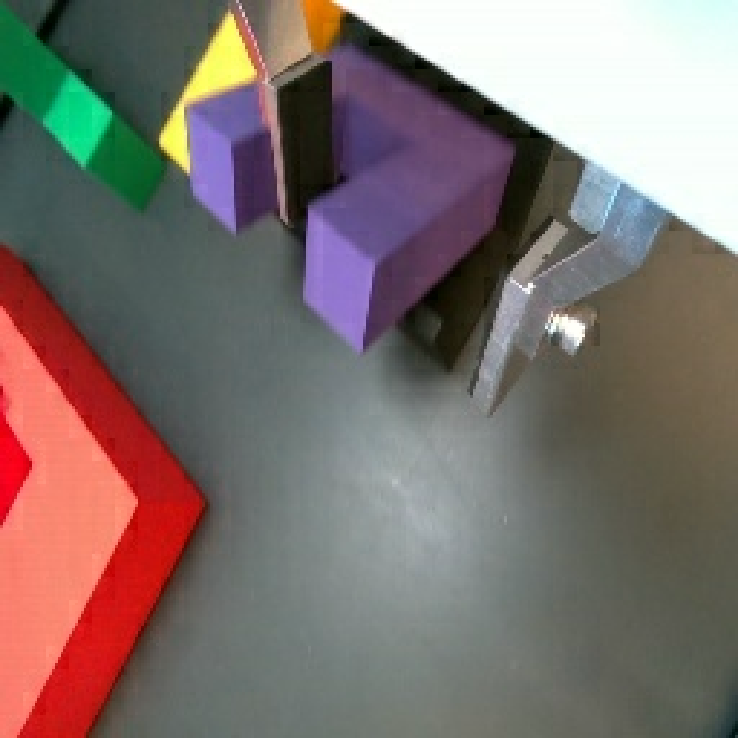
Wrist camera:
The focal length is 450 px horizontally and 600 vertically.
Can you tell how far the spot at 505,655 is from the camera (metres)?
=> 0.196
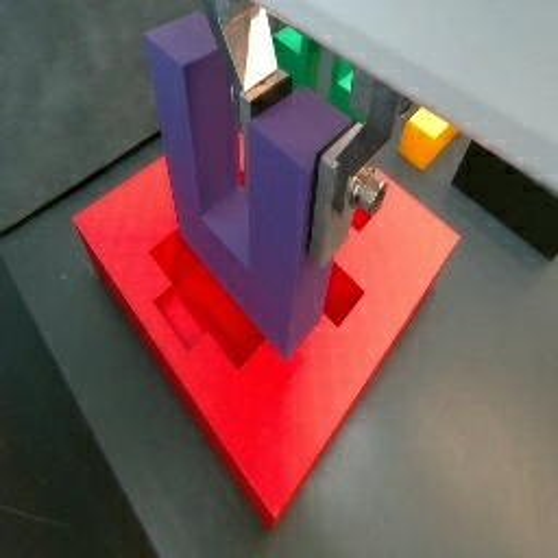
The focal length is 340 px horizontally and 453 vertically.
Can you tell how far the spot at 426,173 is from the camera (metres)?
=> 0.408
